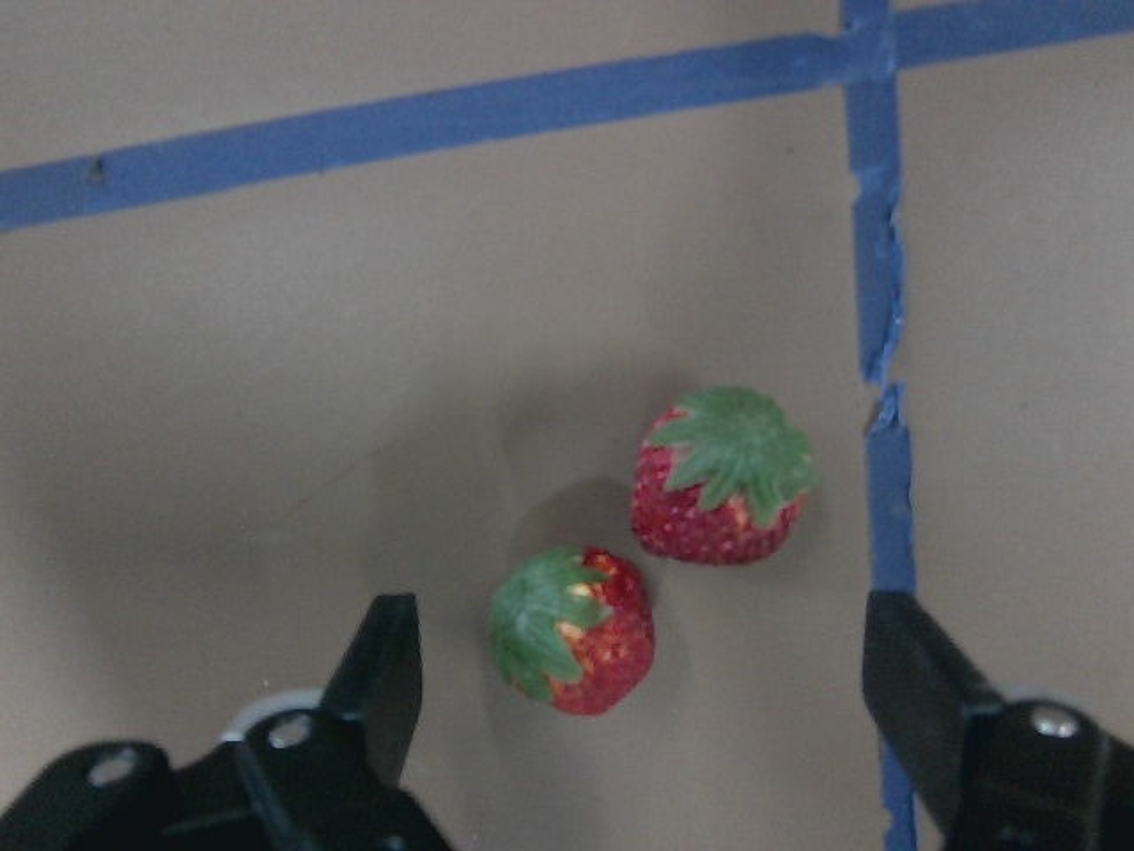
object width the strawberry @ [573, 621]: 0.03 m
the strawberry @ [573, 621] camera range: 0.15 m
